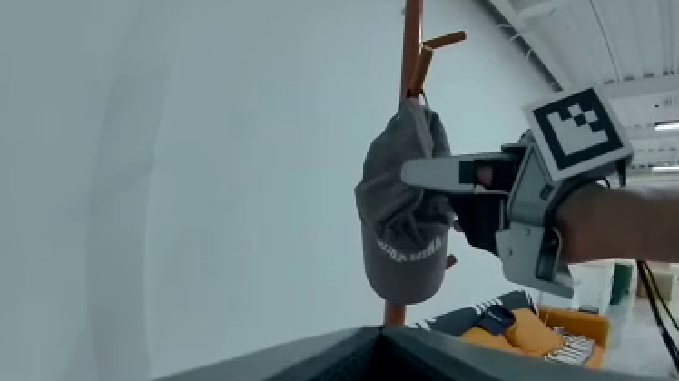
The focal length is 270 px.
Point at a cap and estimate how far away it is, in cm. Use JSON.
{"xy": [402, 222], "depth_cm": 30.2}
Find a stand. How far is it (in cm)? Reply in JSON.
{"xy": [414, 33], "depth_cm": 41.0}
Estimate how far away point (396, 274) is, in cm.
34.5
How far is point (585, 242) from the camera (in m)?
0.20
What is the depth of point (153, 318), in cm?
57.9
